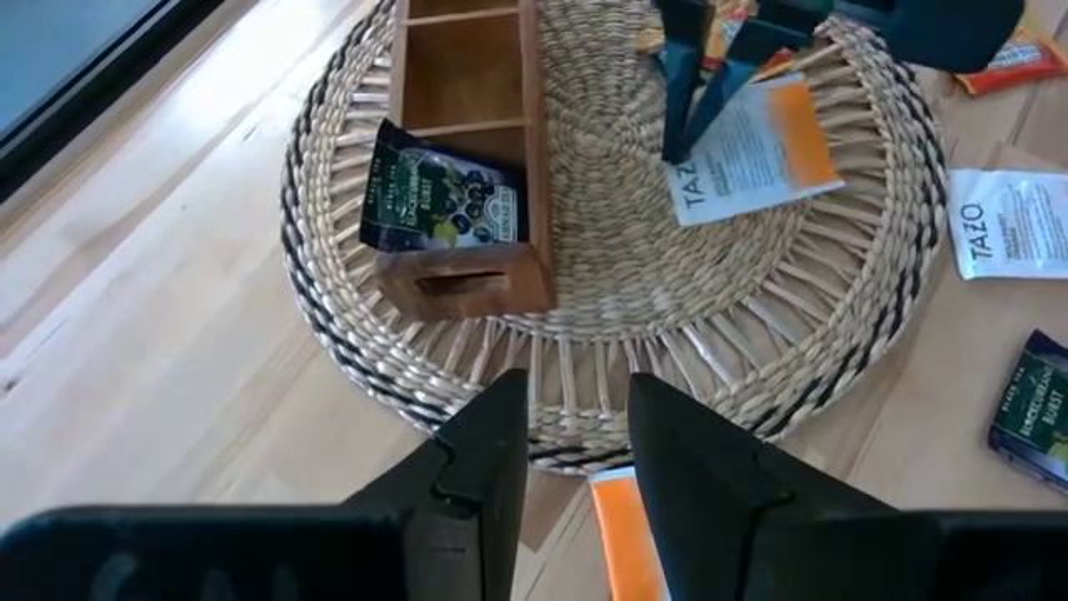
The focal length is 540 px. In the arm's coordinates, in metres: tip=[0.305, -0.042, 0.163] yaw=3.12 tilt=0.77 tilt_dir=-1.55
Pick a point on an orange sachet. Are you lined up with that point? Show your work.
Orange sachet: at (621, 533)
Where the gripper would land if it went straight down: (574, 485)
Offset right in the picture ≈ 0.020 m
Offset up in the picture ≈ -0.021 m
Picture right, in the arm's axes = (cos(yaw), sin(yaw)) = (cos(3.12), sin(3.12)) = (-1.000, 0.022)
Picture up, in the arm's axes = (-sin(yaw), cos(yaw)) = (-0.022, -1.000)
Move = offset right × picture right + offset up × picture up = 0.020 × (-1.000, 0.022) + (-0.021) × (-0.022, -1.000) = (-0.020, 0.021) m
Target = tip + move = (0.305, -0.042) + (-0.020, 0.021) = (0.285, -0.021) m
Distance to move = √((-0.020)² + 0.021²) = 0.029 m
Lined up (within 0.02 m)? 0.029 ≥ 0.02, so no
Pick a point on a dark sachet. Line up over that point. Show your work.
Dark sachet: at (433, 191)
Where the gripper would land if it went straight down: (574, 485)
Offset right in the picture ≈ -0.065 m
Offset up in the picture ≈ 0.126 m
Picture right, in the arm's axes = (cos(yaw), sin(yaw)) = (cos(3.12), sin(3.12)) = (-1.000, 0.022)
Picture up, in the arm's axes = (-sin(yaw), cos(yaw)) = (-0.022, -1.000)
Move = offset right × picture right + offset up × picture up = -0.065 × (-1.000, 0.022) + 0.126 × (-0.022, -1.000) = (0.062, -0.127) m
Target = tip + move = (0.305, -0.042) + (0.062, -0.127) = (0.367, -0.169) m
Distance to move = √(0.062² + (-0.127)²) = 0.141 m
Lined up before the move (within 0.02 m)? 0.141 ≥ 0.02, so no
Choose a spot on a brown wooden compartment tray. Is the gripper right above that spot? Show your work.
Brown wooden compartment tray: at (468, 101)
Where the gripper would land if it went straight down: (574, 485)
Offset right in the picture ≈ -0.059 m
Offset up in the picture ≈ 0.215 m
Picture right, in the arm's axes = (cos(yaw), sin(yaw)) = (cos(3.12), sin(3.12)) = (-1.000, 0.022)
Picture up, in the arm's axes = (-sin(yaw), cos(yaw)) = (-0.022, -1.000)
Move = offset right × picture right + offset up × picture up = -0.059 × (-1.000, 0.022) + 0.215 × (-0.022, -1.000) = (0.054, -0.216) m
Target = tip + move = (0.305, -0.042) + (0.054, -0.216) = (0.359, -0.258) m
Distance to move = √(0.054² + (-0.216)²) = 0.223 m
Lined up (within 0.02 m)? 0.223 ≥ 0.02, so no
